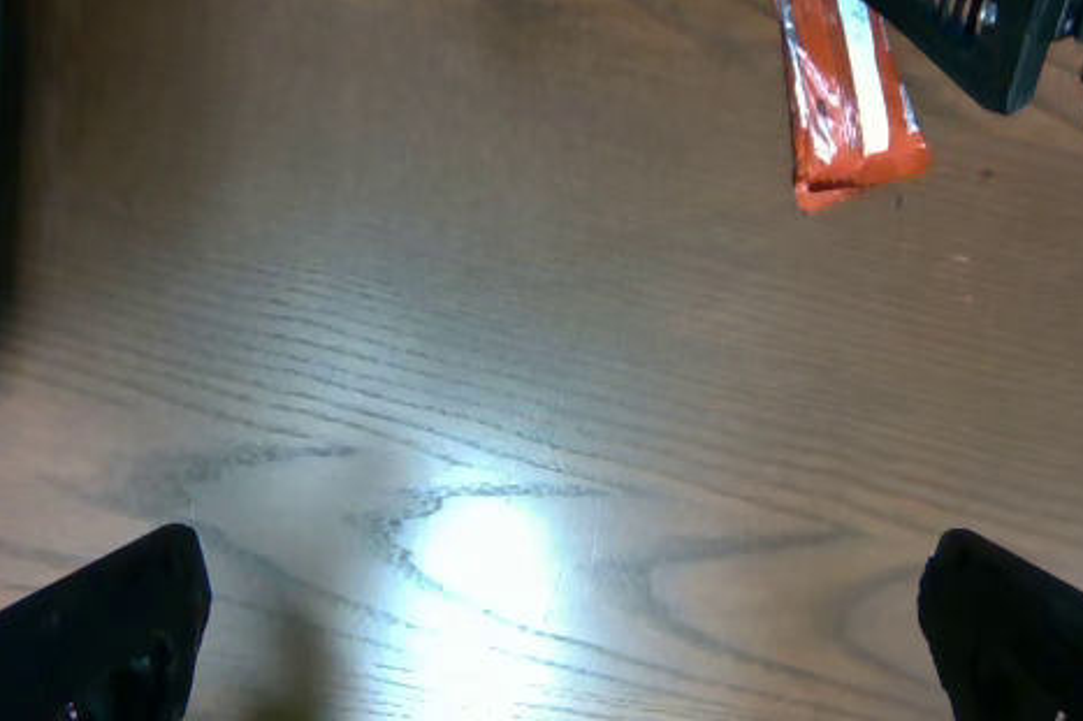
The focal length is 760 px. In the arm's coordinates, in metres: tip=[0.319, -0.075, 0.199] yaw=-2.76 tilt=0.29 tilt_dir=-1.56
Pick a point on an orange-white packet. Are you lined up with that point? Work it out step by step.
Orange-white packet: at (861, 149)
Where the gripper would land: (499, 291)
Gap right in the picture ≈ 0.137 m
Gap up in the picture ≈ 0.058 m
Picture right, in the arm's axes = (cos(yaw), sin(yaw)) = (cos(-2.76), sin(-2.76)) = (-0.928, -0.372)
Picture up, in the arm's axes = (-sin(yaw), cos(yaw)) = (0.372, -0.928)
Move = gap right · picture right + gap up · picture up = 0.137 · (-0.928, -0.372) + 0.058 · (0.372, -0.928) = (-0.106, -0.105) m
New position = tip + move = (0.319, -0.075) + (-0.106, -0.105) = (0.213, -0.180) m
Length of the move = √((-0.106)² + (-0.105)²) = 0.149 m
Lined up (within 0.02 m)? 0.149 ≥ 0.02, so no
